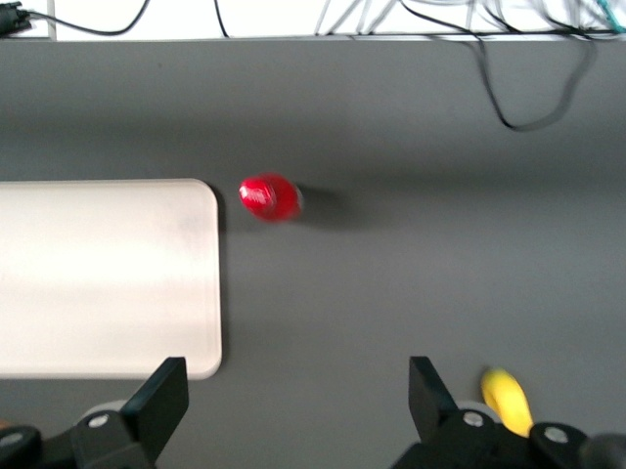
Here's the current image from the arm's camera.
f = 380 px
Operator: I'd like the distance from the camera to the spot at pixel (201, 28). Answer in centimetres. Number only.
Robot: 50.6
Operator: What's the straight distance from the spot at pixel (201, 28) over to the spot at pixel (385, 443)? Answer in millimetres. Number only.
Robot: 623
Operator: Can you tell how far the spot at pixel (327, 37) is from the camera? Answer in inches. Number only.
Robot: 19.6
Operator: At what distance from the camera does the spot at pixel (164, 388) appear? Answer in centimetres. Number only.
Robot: 12.0
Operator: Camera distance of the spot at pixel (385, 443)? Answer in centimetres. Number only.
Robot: 52.1
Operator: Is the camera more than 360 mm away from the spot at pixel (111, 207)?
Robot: Yes
